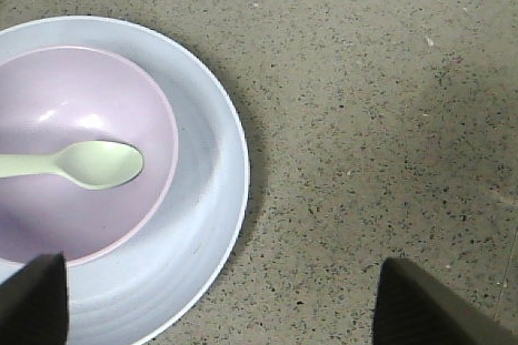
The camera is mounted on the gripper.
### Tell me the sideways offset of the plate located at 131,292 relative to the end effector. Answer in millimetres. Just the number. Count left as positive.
+54

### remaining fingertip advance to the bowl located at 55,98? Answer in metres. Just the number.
0.238

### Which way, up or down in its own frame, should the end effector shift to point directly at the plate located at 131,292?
down

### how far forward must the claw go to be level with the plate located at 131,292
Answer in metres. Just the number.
0.170

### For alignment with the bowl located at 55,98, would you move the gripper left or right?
left

